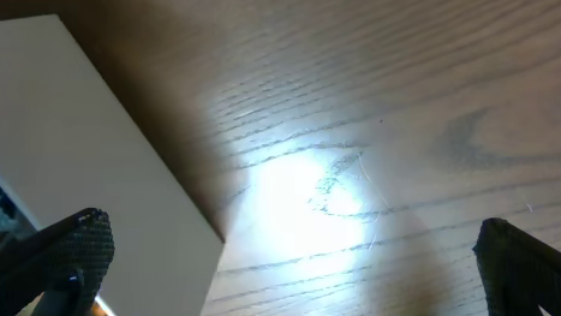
- fingertips to the container at column 42, row 127: 15.2 centimeters
